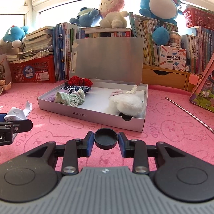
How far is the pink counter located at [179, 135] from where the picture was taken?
23.6 cm
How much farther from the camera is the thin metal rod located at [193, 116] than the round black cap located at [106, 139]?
14.2 cm
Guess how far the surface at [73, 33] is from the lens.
47.7 cm
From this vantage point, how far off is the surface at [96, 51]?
48.0 cm
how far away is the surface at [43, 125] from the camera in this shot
26.4 cm
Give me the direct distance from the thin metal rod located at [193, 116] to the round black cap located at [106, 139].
28.9 cm
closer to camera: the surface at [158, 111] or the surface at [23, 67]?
The surface at [158, 111]
